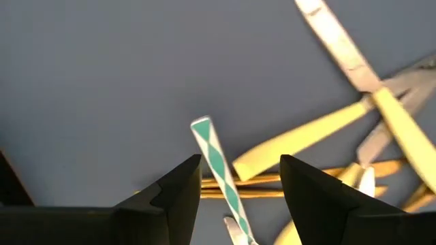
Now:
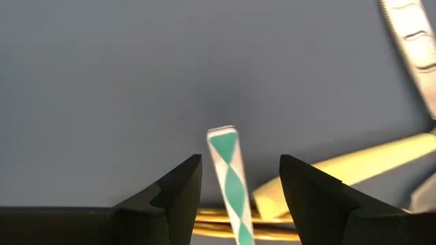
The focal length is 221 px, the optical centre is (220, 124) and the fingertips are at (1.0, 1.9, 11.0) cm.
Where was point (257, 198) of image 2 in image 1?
[236, 166]
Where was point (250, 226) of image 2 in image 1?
[234, 188]
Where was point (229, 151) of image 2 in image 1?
[207, 132]
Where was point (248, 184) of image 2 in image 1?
[225, 155]
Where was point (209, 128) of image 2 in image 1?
[193, 119]
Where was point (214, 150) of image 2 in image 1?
[196, 133]
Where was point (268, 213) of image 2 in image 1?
[245, 176]
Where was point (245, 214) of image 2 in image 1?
[227, 177]
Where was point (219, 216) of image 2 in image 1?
[211, 182]
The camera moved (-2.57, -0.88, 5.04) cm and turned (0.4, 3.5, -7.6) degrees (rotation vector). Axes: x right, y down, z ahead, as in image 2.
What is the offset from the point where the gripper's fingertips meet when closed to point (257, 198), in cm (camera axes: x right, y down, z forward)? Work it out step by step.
Match in image 1: (236, 166)
Lens distortion: small
Without the rotation = (236, 166) rotated by (-0.4, -3.5, 7.6) degrees = (217, 168)
Disparity in x = 217 − 257 = -40 px
Pixels from centre = 217 − 220 = -3 px
Depth = (focal length × move right − pixels from centre × move ahead) / disparity = (221 × (-2.57) − (-3) × 5.04) / (-40) = (-567.97 − (-15.12)) / (-40) = -552.85 / (-40) = 13.8 cm
Right of the camera = (x − centre x) × depth / focal length = (257 − 220) × 13.8 / 221 = 2.3 cm
Down from the camera = (y − centre y) × depth / focal length = (198 − 124) × 13.8 / 221 = 4.6 cm
From the fingertips = (right, down, depth) − fingertips = (2.3, 4.6, 13.8) − (1.0, 1.9, 11.0) = (1.3, 2.7, 2.8) cm
Would the fingertips close on that exact spot? no
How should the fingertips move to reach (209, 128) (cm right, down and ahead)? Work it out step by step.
Match in image 1: (193, 119)
Lens distortion: small
Without the rotation = (193, 119) rotated by (-0.4, -3.5, 7.6) degrees = (180, 116)
Disparity in x = 180 − 209 = -29 px
Pixels from centre = 180 − 220 = -40 px
Depth = (focal length × move right − pixels from centre × move ahead) / disparity = (221 × (-2.57) − (-40) × 5.04) / (-29) = (-567.97 − (-201.6)) / (-29) = -366.37 / (-29) = 12.6 cm
Right of the camera = (x − centre x) × depth / focal length = (209 − 220) × 12.6 / 221 = -0.6 cm
Down from the camera = (y − centre y) × depth / focal length = (128 − 124) × 12.6 / 221 = 0.2 cm
From the fingertips = (right, down, depth) − fingertips = (-0.6, 0.2, 12.6) − (1.0, 1.9, 11.0) = (-1.6, -1.7, 1.6) cm
Would the fingertips close on that exact spot? no
